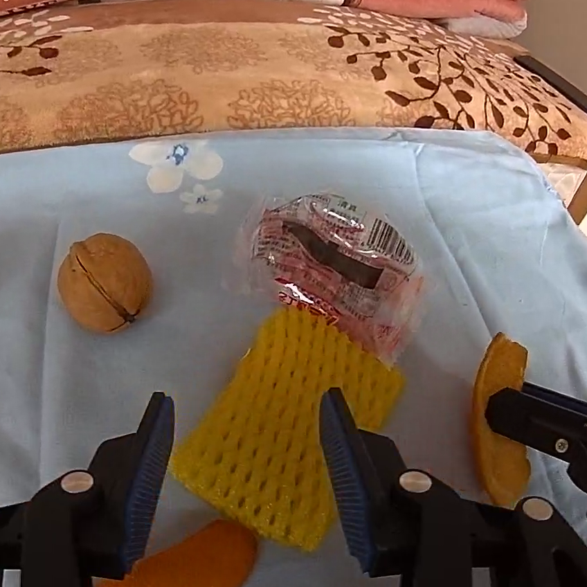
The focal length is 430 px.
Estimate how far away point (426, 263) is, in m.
0.207
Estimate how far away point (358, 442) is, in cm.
9.1
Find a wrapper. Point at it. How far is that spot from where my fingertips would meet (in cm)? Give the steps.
Where the fingertips would meet: at (245, 403), depth ≈ 13.1 cm
Wrapper: at (335, 273), depth ≈ 17.3 cm
Ahead = object depth - fingertip depth = 17.3 - 13.1 = 4.2 cm
Right of the fingertips ≈ 3.7 cm
Down from the fingertips ≈ -4.3 cm
Total distance = sqrt(ahead^2 + right^2 + down^2) = sqrt(4.2^2 + 3.7^2 + (-4.3)^2) = 7.1 cm
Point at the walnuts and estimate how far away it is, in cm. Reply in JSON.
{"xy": [105, 283], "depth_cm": 14.2}
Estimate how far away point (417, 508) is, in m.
0.068
